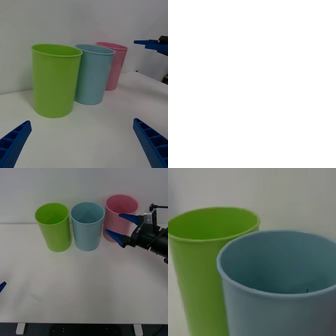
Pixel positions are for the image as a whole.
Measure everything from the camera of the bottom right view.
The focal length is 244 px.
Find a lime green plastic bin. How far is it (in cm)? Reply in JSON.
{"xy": [210, 272], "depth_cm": 37.0}
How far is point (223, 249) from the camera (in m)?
0.320
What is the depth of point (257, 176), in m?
0.545
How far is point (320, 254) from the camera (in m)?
0.351
